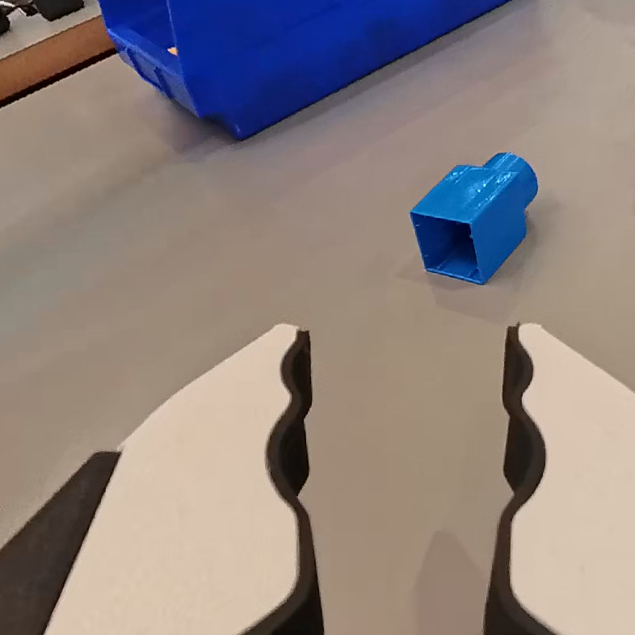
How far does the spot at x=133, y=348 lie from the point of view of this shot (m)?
It's about 0.321 m away.

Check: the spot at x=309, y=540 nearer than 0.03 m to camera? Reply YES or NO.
NO.

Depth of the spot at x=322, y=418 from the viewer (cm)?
Close to 24.4 cm.

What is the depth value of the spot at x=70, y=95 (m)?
0.671 m.

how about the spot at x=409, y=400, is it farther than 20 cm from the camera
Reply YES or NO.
YES.

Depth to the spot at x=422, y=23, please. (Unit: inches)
Approximately 18.9 in.

